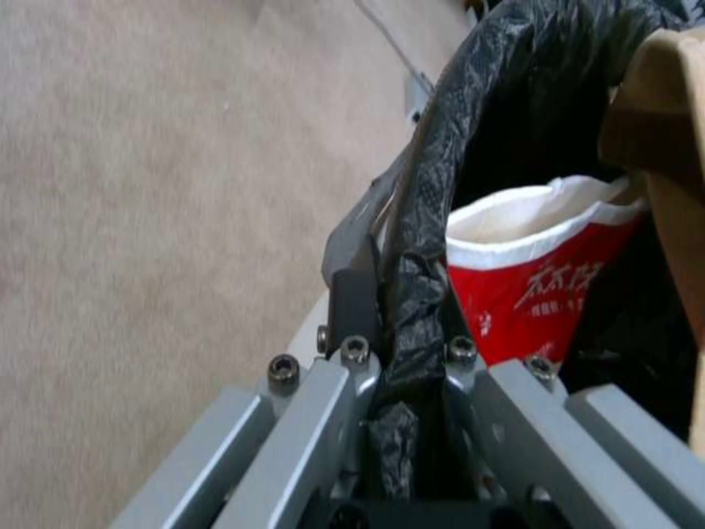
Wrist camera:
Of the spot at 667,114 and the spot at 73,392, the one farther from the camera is the spot at 73,392.
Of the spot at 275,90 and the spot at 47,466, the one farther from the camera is the spot at 275,90.
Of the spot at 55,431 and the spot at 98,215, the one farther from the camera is the spot at 98,215.
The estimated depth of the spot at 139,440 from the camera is 17.0 inches.
